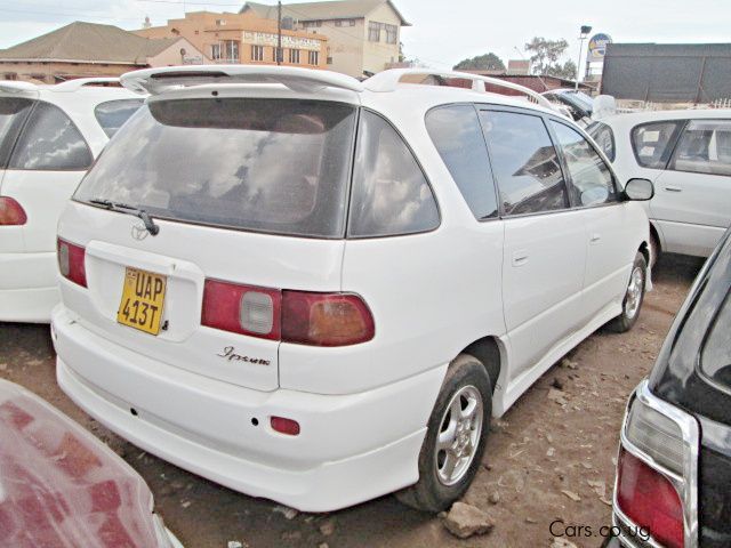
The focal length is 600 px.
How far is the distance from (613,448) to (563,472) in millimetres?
408

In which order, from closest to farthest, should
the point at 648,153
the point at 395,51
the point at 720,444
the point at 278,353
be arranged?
the point at 720,444 < the point at 278,353 < the point at 648,153 < the point at 395,51

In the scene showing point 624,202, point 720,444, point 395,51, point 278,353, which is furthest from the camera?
point 395,51

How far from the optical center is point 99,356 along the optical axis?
235 centimetres

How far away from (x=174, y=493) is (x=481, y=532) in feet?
4.41

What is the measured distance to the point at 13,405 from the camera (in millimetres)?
1727

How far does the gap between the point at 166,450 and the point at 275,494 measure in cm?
49

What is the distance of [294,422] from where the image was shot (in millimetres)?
1920

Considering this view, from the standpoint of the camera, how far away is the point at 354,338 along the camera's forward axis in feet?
6.37

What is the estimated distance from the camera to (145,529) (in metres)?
1.46

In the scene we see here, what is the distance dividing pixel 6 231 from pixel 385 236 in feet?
8.73

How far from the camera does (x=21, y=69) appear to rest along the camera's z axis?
41875mm

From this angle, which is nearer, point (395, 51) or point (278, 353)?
point (278, 353)

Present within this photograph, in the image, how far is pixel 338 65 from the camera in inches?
2579

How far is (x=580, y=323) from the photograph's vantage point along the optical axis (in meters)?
3.77

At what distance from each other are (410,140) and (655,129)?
472 centimetres

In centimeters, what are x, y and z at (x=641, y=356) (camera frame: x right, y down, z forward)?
(198, 60, 432)

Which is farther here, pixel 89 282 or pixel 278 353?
pixel 89 282

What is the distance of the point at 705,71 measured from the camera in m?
19.4

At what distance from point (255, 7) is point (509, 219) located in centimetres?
8281

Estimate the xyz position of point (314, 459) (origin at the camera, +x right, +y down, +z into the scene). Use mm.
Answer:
(-166, 606, 1957)

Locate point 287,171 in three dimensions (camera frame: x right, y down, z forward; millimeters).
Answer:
(-270, -352, 2068)

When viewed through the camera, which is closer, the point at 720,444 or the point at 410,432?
the point at 720,444
